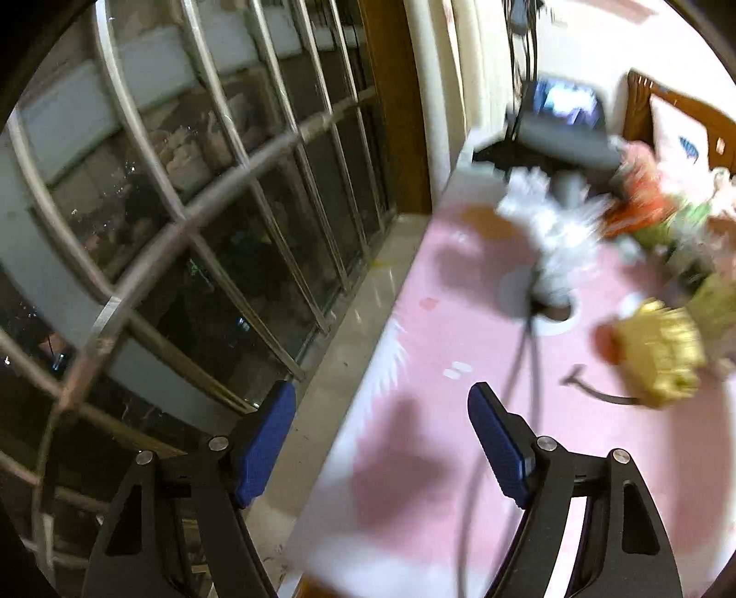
From the viewpoint of this shot, is the surface at <213, 275> under 60 centimetres away? Yes.
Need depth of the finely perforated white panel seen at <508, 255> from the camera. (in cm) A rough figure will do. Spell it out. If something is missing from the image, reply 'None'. None
